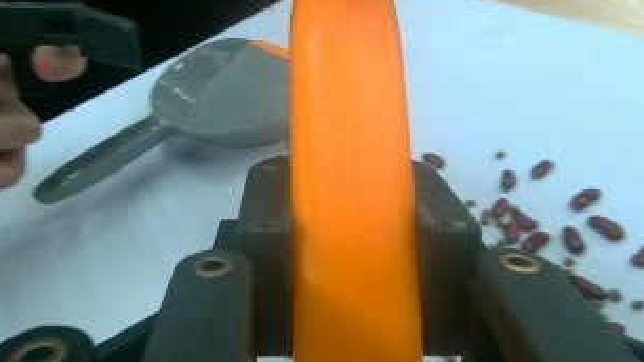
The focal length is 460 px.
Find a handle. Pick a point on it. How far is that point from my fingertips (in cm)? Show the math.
Where the fingertips would meet: pixel (340, 235), depth ~ 11.2 cm
Handle: pixel (116, 152), depth ~ 33.4 cm
Ahead = object depth - fingertip depth = 33.4 - 11.2 = 22.2 cm
Right of the fingertips ~ -14.6 cm
Down from the fingertips ~ -4.4 cm
Total distance = sqrt(ahead**2 + right**2 + down**2) = sqrt(22.2**2 + (-14.6)**2 + (-4.4)**2) = 26.9 cm
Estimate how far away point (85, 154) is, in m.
0.34
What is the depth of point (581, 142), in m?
0.28
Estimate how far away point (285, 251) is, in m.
0.08
